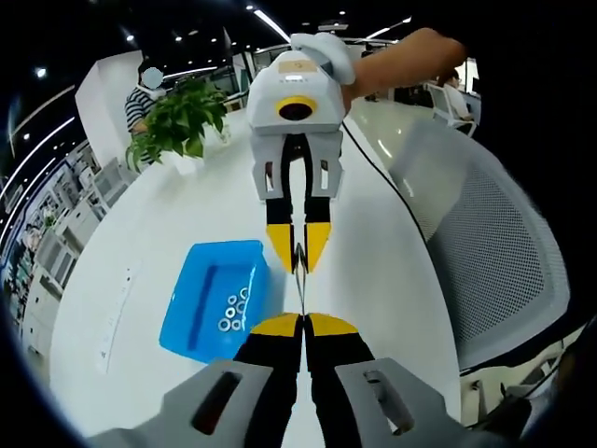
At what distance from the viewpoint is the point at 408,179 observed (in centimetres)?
38.4

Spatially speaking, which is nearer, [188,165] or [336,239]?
[336,239]

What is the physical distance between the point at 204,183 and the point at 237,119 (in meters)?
0.856

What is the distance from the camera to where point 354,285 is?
9.75 inches

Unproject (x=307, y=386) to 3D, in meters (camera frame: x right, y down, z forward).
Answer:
(0.005, 0.177, 0.163)

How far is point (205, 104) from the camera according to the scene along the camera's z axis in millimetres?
471

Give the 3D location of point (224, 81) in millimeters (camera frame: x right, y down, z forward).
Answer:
(-2149, -3930, 4028)

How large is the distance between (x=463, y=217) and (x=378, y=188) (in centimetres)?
19.0

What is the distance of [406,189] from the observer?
0.387 metres

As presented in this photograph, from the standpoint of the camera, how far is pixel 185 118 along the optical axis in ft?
1.351

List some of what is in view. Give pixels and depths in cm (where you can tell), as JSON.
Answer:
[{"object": "container", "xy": [201, 322], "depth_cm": 23.2}, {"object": "mesh chair", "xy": [494, 234]}, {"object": "tweezers", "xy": [300, 285]}]

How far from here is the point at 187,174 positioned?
0.624m

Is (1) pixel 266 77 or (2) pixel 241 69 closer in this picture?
(1) pixel 266 77

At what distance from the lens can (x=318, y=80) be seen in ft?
0.325

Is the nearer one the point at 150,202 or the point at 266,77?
the point at 266,77

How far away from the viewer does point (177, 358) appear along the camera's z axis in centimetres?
19.0

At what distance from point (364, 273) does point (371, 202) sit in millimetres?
156

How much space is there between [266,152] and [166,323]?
23.6cm
